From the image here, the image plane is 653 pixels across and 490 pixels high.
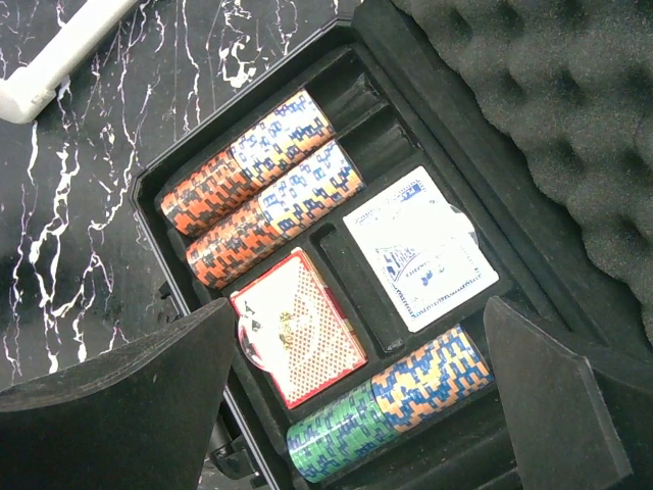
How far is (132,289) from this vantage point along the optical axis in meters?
0.395

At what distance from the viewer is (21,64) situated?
0.470 metres

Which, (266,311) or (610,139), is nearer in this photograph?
(610,139)

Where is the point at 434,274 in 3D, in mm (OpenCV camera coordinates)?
(69, 19, 279)

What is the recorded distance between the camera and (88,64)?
440mm

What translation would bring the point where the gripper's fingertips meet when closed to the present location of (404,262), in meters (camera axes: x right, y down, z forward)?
(0.040, -0.009, 0.139)

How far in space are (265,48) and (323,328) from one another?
0.777 ft

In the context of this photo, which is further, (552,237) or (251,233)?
(251,233)

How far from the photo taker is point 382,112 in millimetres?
305

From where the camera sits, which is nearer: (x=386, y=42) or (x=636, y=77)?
(x=636, y=77)

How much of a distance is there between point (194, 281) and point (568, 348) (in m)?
0.277

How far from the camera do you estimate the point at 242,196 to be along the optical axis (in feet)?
1.074

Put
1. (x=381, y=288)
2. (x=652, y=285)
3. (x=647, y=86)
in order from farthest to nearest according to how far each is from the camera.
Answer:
1. (x=381, y=288)
2. (x=652, y=285)
3. (x=647, y=86)

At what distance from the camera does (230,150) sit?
0.322 m

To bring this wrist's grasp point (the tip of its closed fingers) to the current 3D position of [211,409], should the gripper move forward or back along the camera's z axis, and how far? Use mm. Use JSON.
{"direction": "back", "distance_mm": 21}

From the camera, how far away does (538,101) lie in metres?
0.223

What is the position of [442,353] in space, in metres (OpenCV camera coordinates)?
(0.069, 0.065, 0.257)

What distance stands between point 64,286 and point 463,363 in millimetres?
361

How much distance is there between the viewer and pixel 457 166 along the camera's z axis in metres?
0.269

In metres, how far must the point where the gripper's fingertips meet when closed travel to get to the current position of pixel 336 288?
0.161

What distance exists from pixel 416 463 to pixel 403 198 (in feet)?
0.582

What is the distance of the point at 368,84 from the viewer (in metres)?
0.325

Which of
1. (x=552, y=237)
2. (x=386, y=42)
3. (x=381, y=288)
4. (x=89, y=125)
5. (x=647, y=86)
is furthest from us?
(x=89, y=125)

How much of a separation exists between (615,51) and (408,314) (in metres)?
0.181

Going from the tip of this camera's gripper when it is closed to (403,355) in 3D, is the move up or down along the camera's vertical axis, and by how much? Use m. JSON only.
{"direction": "down", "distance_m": 0.051}

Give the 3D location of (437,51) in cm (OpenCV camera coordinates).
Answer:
(6.8, -11.9, 26.6)

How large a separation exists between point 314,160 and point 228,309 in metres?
0.172
